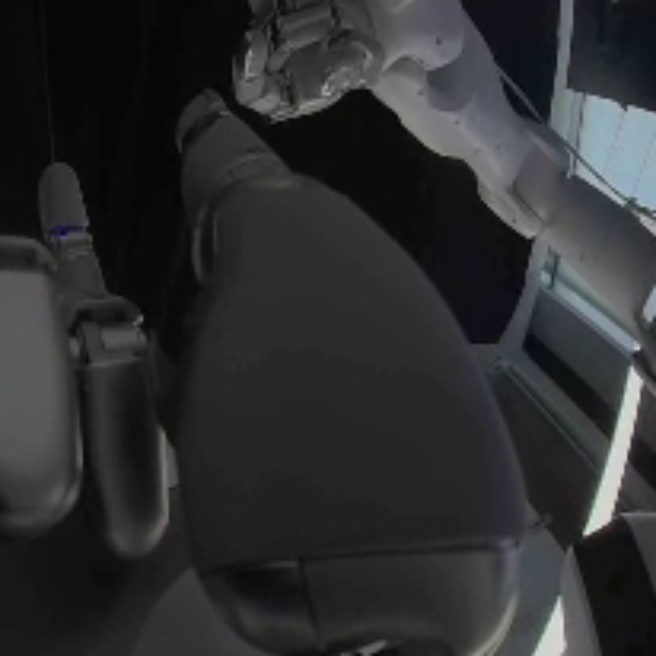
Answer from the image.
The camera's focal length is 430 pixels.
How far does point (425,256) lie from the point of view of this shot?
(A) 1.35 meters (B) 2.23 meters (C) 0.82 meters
A
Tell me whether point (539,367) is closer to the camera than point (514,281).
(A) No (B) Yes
A
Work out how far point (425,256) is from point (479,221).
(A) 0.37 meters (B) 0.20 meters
B
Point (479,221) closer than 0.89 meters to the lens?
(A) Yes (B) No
B
